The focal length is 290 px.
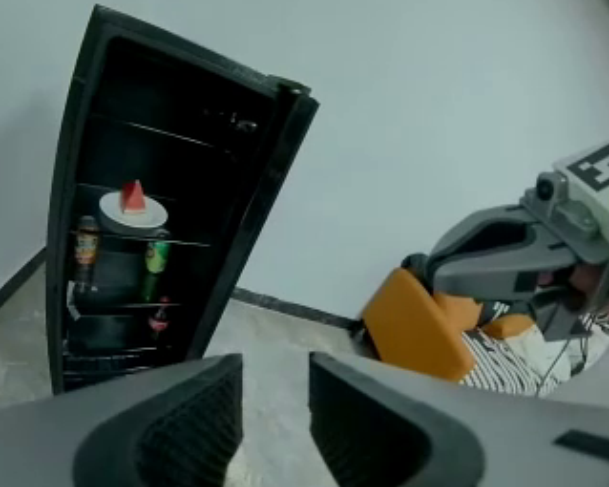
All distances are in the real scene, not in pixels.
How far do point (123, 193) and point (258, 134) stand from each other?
0.347 meters

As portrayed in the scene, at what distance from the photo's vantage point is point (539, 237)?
0.643ft

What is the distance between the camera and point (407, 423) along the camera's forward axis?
0.221 ft

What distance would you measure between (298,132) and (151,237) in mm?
403

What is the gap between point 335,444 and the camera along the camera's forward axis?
0.098 metres

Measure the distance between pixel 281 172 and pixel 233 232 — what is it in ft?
0.548

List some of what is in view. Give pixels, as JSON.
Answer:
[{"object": "plate", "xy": [119, 218]}]

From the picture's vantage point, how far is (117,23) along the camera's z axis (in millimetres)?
284

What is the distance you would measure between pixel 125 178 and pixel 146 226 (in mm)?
176

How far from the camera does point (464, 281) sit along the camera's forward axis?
19.0cm

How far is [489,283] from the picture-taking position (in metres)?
0.185

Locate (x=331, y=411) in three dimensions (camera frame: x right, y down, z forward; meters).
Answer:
(0.011, 0.063, 0.101)

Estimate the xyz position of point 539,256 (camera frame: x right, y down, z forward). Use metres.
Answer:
(0.168, 0.012, 0.178)

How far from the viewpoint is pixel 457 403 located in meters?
0.070

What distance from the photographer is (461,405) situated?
0.069 m
